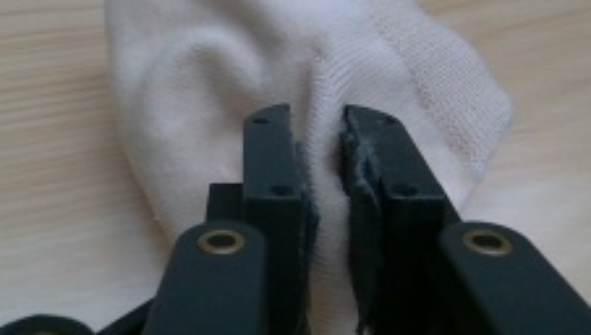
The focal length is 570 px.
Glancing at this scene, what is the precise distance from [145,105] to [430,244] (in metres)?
0.06

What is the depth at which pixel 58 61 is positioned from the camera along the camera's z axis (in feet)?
0.49

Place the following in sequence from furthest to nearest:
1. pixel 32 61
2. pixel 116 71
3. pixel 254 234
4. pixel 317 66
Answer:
pixel 32 61, pixel 116 71, pixel 317 66, pixel 254 234

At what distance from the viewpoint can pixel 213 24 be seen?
0.381 feet

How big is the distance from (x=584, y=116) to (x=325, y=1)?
10.3 cm

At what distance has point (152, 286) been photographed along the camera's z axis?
125 mm

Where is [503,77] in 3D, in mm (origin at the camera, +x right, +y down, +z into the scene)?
(62, -27, 174)

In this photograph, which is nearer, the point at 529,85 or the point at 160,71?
the point at 160,71

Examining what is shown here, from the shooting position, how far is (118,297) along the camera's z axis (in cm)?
12.3

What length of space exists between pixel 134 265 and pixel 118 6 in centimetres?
5.9

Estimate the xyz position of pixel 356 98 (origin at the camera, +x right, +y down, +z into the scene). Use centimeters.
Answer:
(1.1, -1.3, 10.3)

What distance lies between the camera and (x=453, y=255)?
0.227ft

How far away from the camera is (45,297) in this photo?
0.394 feet

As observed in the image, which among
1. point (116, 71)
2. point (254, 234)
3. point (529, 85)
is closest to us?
point (254, 234)

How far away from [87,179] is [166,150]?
0.04 metres

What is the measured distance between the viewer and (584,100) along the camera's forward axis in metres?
0.17

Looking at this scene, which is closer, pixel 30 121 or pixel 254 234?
pixel 254 234

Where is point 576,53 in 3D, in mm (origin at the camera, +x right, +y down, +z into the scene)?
(89, -36, 184)

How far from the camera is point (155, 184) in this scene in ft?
0.35

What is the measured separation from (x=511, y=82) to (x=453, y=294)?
12.3 cm

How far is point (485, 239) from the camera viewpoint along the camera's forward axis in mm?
73

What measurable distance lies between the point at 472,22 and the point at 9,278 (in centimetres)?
15.1

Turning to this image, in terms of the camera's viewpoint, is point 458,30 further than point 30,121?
Yes
